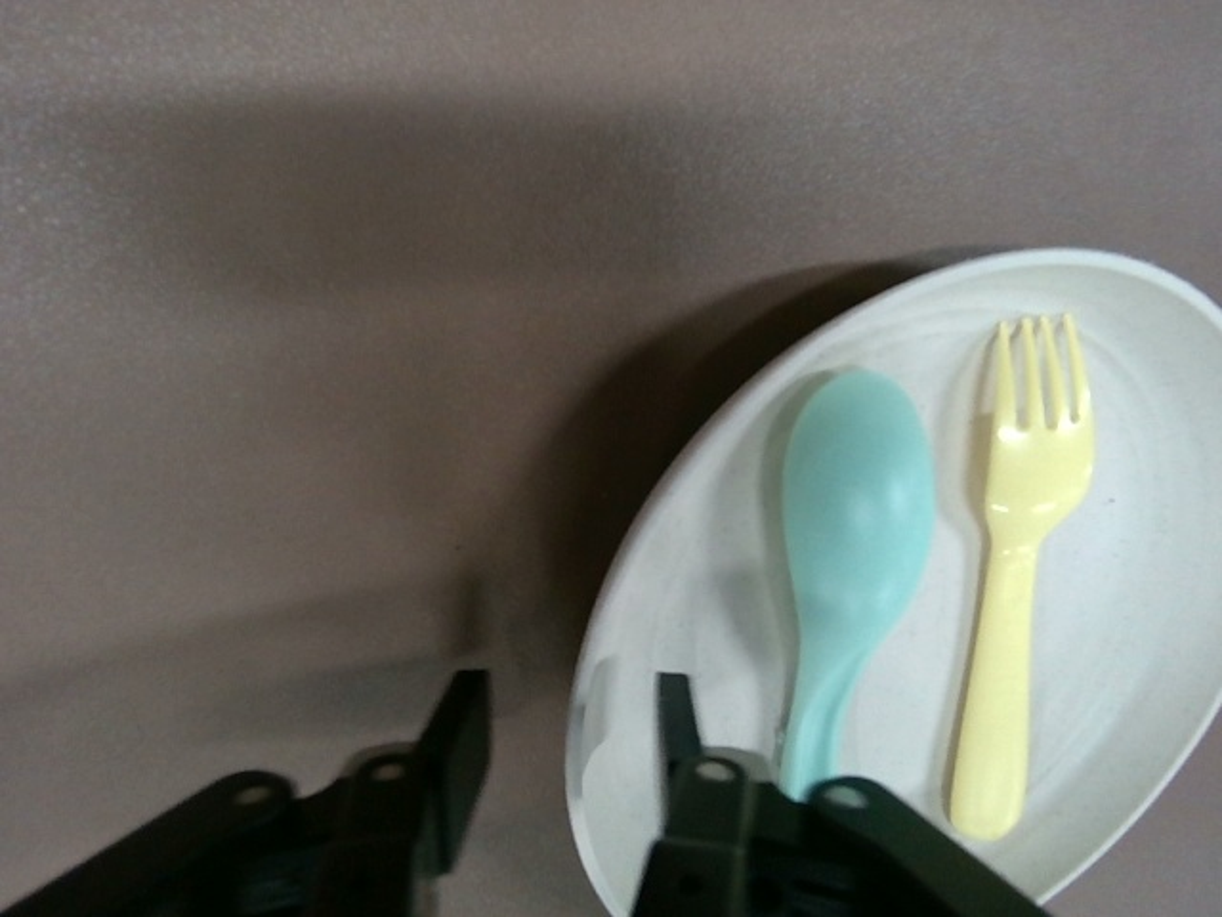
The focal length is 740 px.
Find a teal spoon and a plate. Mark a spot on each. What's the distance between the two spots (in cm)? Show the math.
Teal spoon: at (860, 463), depth ~ 15.5 cm
Plate: at (694, 600), depth ~ 17.0 cm
Gap in the image plane ~ 4.6 cm
Depth gap = 17.0 - 15.5 = 1.5 cm
Distance = sqrt(gap in the image plane**2 + depth gap**2) = sqrt(4.6**2 + 1.5**2) = 4.8 cm
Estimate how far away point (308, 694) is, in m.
0.15
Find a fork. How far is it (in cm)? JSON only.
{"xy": [1041, 449], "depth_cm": 17.3}
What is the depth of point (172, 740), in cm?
14.4
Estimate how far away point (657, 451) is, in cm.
16.1
